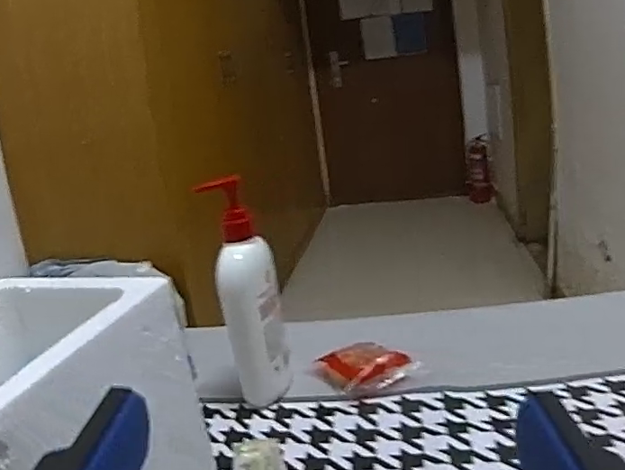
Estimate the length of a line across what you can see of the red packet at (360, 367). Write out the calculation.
Actual size ~ 8.8 cm
Edge pixels: (318, 373), (412, 361)
Size in the image = sqrt((412 - 318)**2 + (373 - 361)**2) = 95 px
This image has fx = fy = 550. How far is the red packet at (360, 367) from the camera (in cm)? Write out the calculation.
Distance = focal length * actual size / size in the image = 550 * 8.8 / 95 = 50.9 cm
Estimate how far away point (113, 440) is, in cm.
9.5
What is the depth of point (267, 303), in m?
0.465
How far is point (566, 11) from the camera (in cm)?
162.2
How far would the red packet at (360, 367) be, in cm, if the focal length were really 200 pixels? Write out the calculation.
Distance = focal length * actual size / size in the image = 200 * 8.8 / 95 = 18.5 cm
